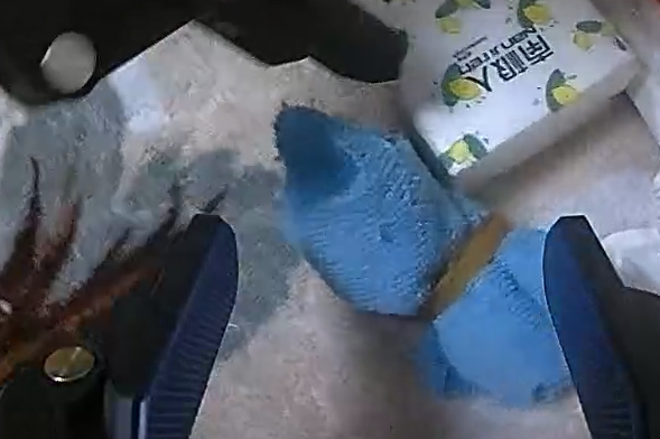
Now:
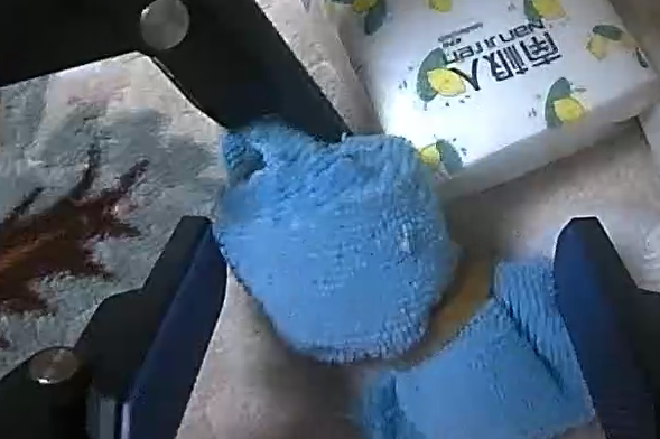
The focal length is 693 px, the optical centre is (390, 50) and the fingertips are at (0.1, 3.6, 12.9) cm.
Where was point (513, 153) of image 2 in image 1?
[527, 136]
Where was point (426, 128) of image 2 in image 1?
[454, 127]
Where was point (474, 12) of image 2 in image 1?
[478, 29]
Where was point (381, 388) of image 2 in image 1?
[428, 344]
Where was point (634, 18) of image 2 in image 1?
[611, 11]
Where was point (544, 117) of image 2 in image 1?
[546, 103]
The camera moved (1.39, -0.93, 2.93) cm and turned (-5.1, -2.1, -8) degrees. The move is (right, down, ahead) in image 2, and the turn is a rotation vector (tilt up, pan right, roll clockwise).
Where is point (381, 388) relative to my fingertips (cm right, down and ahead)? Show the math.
Same point in image 1: (428, 344)
Lens distortion: significant, but it mostly cancels in the depth
Corrected for the turn = (428, 344) rotated by (5.1, 2.1, 8) degrees = (416, 278)
Disparity in y = 278 − 388 = -110 px
Pixels from centre = 278 − 50 = 228 px
Depth = (focal length × move down − pixels from centre × move ahead) ÷ disparity = (693 × (-0.93) − 228 × 2.93) ÷ (-110) = (-644.49 − 668.04) ÷ (-110) = -1312.53 ÷ (-110) = 11.9 cm
Right of the camera ≈ -0.2 cm
Down from the camera ≈ 6.3 cm
Offset = (right, down, depth) − fingertips = (-0.2, 6.3, 11.9) − (0.1, 3.6, 12.9) = (-0.3, 2.7, -1.0) cm
Between the fingers? no
